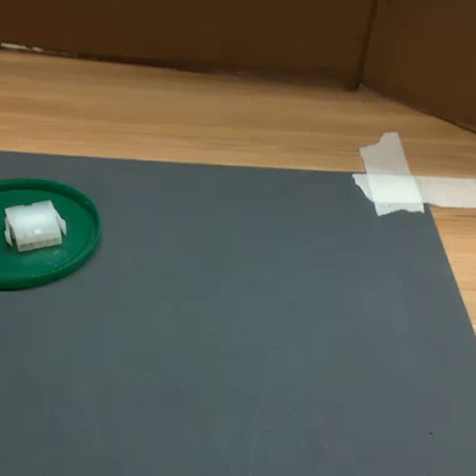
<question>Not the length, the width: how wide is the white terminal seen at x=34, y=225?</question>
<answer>3.1 cm.</answer>
